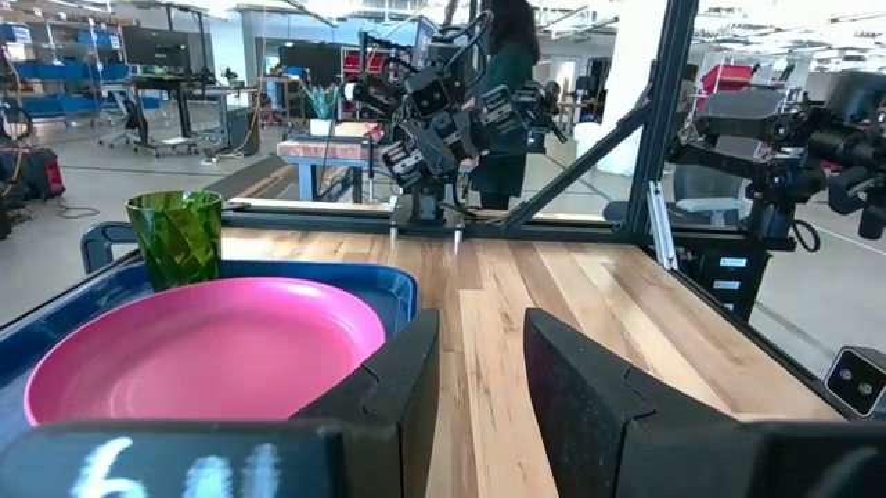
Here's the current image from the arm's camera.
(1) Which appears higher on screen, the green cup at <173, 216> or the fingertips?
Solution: In the image, the green cup at <173, 216> appears higher than the fingertips.
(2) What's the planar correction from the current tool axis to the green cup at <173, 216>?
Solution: It's 0.282 meters to the left and 0.062 meters down.
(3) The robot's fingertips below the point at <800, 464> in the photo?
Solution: No.
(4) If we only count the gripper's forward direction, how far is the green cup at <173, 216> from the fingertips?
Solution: 0.331 meters more.
